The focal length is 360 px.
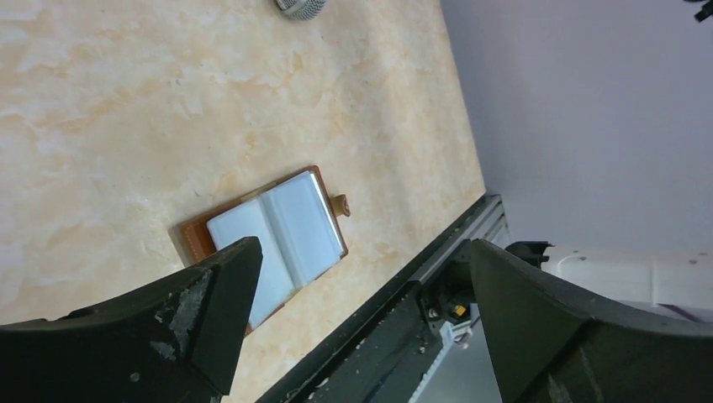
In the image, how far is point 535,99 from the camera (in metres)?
0.702

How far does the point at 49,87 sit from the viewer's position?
0.219 metres

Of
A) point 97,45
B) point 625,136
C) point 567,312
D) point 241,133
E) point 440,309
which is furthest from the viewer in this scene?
point 625,136

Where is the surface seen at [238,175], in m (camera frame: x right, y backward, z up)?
(-0.107, -0.313, 0.023)

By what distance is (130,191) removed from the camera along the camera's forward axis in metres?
0.247

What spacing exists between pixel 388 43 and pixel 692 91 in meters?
0.490

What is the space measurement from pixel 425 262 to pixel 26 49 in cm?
47.7

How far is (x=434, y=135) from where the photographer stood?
1.975 ft

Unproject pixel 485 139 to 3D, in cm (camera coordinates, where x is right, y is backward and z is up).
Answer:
(26.5, -78.2, 13.3)

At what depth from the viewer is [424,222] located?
547 millimetres

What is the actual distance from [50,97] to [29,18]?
4.8cm

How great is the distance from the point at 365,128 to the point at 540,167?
0.456 meters

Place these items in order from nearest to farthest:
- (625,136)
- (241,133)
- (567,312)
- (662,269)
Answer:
1. (567,312)
2. (241,133)
3. (662,269)
4. (625,136)

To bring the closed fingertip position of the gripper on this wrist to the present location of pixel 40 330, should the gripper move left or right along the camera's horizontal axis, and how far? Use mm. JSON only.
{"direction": "left", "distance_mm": 45}

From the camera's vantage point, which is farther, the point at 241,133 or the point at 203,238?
the point at 241,133

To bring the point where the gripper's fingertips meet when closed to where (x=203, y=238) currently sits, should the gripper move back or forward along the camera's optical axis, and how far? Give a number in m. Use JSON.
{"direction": "forward", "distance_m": 0.121}

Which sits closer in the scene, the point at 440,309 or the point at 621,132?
the point at 440,309

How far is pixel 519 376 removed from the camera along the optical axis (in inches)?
3.98

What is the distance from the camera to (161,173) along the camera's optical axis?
0.263 meters

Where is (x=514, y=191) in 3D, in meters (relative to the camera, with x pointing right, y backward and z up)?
(0.331, -0.786, 0.023)

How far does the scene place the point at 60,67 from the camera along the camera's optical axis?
0.224 metres

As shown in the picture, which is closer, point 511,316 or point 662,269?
point 511,316

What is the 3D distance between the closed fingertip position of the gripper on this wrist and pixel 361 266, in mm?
280

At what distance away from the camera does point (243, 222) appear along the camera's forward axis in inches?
11.70

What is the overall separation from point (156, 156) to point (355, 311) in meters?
0.258

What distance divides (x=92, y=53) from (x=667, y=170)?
806 mm

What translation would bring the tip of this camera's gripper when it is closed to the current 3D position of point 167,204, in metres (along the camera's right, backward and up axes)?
(-0.143, -0.116, 0.017)
